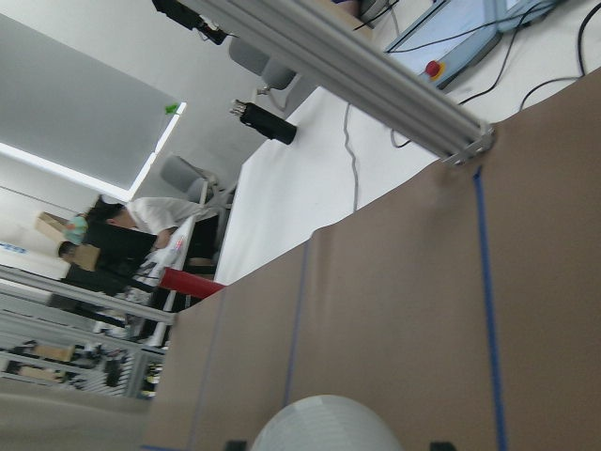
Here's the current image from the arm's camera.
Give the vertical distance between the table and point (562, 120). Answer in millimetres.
Its height is 0 mm.
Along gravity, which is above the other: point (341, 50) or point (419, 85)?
It's point (341, 50).
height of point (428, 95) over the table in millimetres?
It's 119 mm up.
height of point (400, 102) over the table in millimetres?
Its height is 143 mm.
